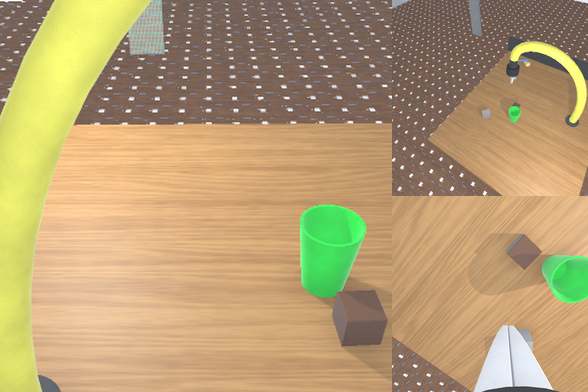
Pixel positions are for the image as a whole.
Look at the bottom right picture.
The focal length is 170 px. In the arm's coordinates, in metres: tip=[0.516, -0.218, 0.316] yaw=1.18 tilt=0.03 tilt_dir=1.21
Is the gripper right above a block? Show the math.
Block: pixel (523, 251)
Where the gripper would land: (499, 268)
Gap right in the image ~ 0.045 m
Gap up in the image ~ 0.046 m
Image right, in the arm's axes = (cos(yaw), sin(yaw)) = (cos(1.18), sin(1.18)) = (0.381, 0.925)
Image up, in the arm's axes = (-sin(yaw), cos(yaw)) = (-0.925, 0.381)
Move = gap right * image right + gap up * image up = 0.045 * (0.381, 0.925) + 0.046 * (-0.925, 0.381) = (-0.025, 0.059) m
New position = tip + move = (0.516, -0.218) + (-0.025, 0.059) = (0.491, -0.159) m
Distance to move = sqrt((-0.025)**2 + 0.059**2) = 0.064 m
Lined up (within 0.02 m)? 0.064 >= 0.02, so no
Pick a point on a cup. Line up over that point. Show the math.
Cup: pixel (571, 277)
Where the gripper would land: (499, 268)
Gap right in the image ~ 0.156 m
Gap up in the image ~ -0.009 m
Image right, in the arm's axes = (cos(yaw), sin(yaw)) = (cos(1.18), sin(1.18)) = (0.381, 0.925)
Image up, in the arm's axes = (-sin(yaw), cos(yaw)) = (-0.925, 0.381)
Move = gap right * image right + gap up * image up = 0.156 * (0.381, 0.925) + (-0.009) * (-0.925, 0.381) = (0.068, 0.141) m
New position = tip + move = (0.516, -0.218) + (0.068, 0.141) = (0.584, -0.077) m
Distance to move = sqrt(0.068**2 + 0.141**2) = 0.157 m
Lined up before the move (within 0.02 m)? 0.157 >= 0.02, so no
